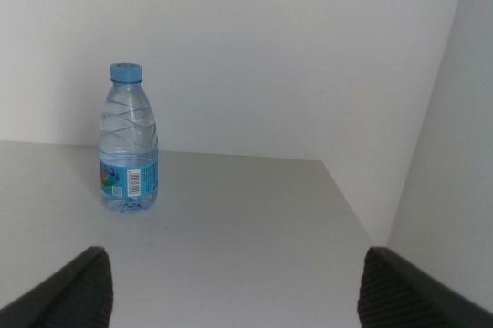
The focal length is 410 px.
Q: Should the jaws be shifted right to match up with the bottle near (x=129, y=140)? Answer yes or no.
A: No.
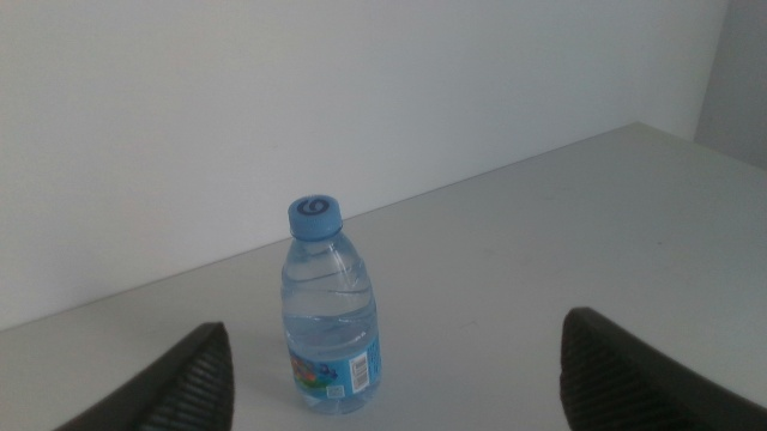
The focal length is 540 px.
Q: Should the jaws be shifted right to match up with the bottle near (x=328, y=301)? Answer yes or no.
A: No.
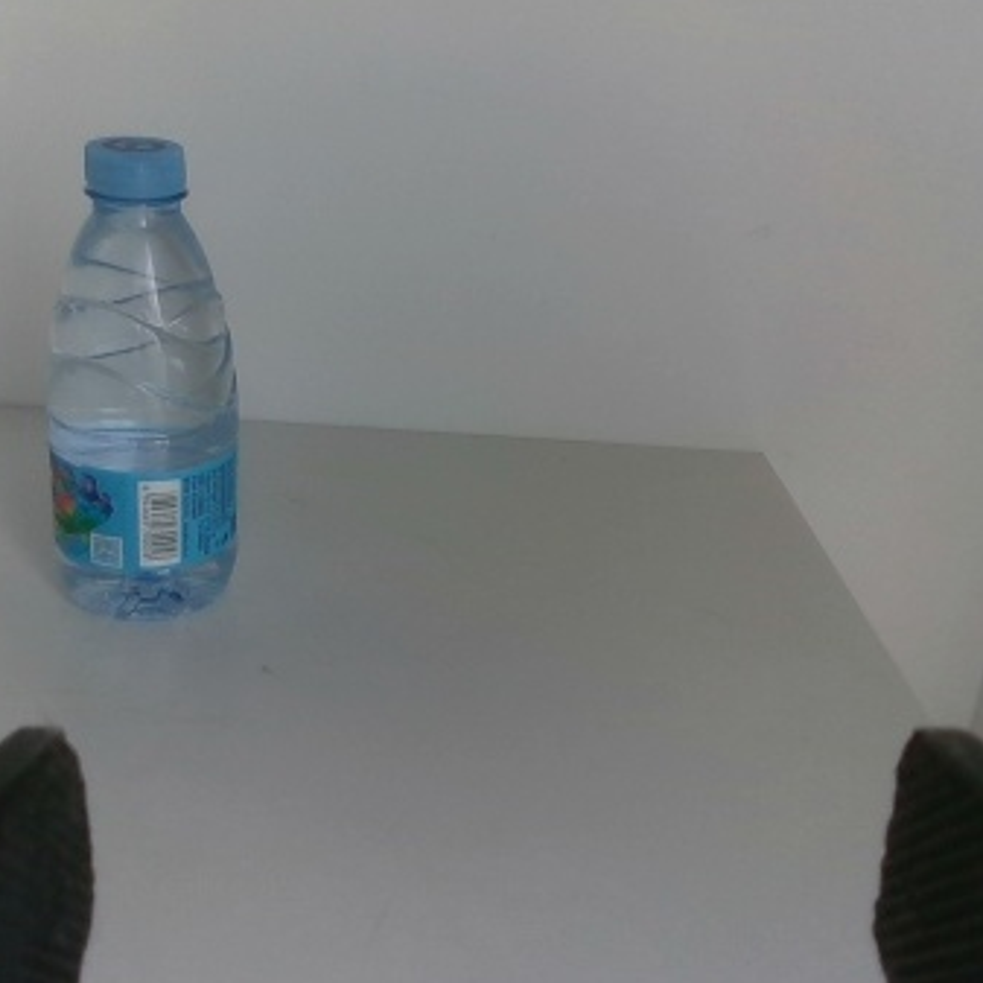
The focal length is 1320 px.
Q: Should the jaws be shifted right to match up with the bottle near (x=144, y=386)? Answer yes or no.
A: No.
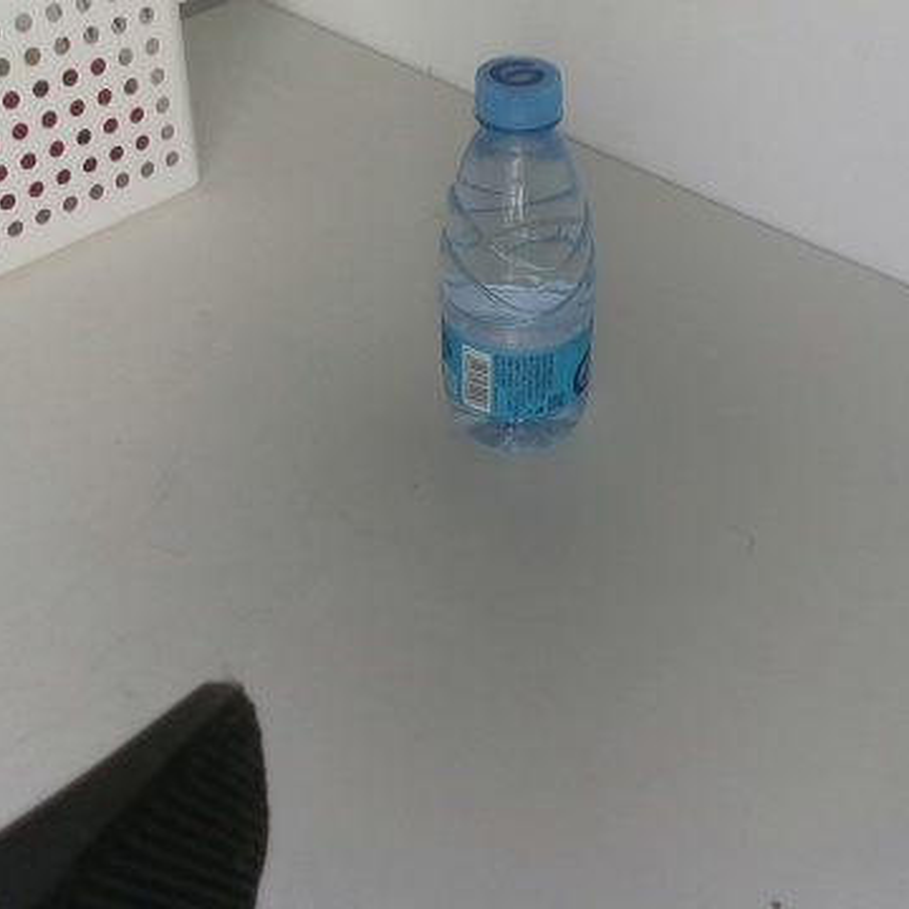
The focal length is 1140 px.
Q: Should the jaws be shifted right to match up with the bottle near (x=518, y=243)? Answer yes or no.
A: No.
